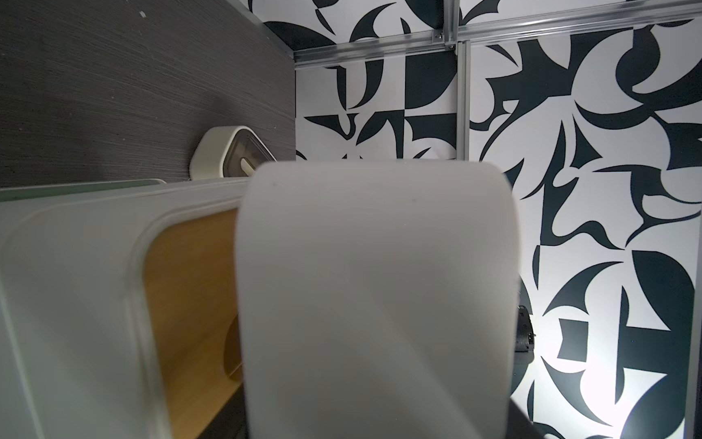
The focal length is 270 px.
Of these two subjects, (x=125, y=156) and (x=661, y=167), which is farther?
(x=661, y=167)

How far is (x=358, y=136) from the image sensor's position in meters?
0.784

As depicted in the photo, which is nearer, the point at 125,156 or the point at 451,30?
the point at 125,156

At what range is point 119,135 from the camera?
14.07 inches

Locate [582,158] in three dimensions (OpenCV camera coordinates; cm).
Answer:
(54.6, -13.4, 61.2)

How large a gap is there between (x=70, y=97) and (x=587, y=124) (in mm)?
911

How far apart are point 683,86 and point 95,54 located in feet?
3.409

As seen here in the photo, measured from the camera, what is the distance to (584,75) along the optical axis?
0.599 meters

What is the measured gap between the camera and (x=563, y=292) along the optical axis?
646 mm

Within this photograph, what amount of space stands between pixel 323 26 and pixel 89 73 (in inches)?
19.93

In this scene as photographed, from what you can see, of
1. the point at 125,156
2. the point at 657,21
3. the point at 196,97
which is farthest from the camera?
the point at 657,21

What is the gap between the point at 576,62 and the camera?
60.2 cm

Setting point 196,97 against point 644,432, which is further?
point 644,432

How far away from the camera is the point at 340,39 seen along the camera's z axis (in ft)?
2.372

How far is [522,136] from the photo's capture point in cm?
65.2

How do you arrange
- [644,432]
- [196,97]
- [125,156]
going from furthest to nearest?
1. [644,432]
2. [196,97]
3. [125,156]

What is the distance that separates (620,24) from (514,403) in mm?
869

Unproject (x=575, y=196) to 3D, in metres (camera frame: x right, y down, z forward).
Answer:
(0.537, -0.051, 0.622)

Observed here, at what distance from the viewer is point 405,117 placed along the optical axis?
0.736 meters

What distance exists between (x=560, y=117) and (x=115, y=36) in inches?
32.98

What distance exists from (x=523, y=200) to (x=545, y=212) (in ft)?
0.184

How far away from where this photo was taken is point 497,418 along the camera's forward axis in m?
0.058

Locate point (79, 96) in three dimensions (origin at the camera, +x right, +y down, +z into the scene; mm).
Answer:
(-303, -129, 318)
